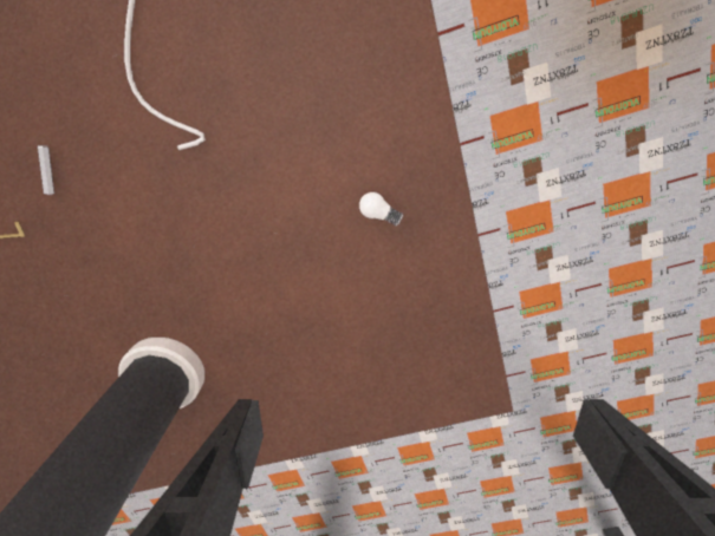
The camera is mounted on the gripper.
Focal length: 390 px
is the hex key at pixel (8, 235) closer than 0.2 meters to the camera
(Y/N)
N

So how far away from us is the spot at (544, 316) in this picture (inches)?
The camera is 49.7 inches from the spot at (544, 316).

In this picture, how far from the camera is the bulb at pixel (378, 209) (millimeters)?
I'd say 349 millimeters.

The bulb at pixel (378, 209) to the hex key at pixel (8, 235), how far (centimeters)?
Best guess: 37.0 centimeters.

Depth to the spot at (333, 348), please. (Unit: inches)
The depth is 17.2 inches.

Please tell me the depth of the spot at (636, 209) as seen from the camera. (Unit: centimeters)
I'd estimate 111.5 centimeters.

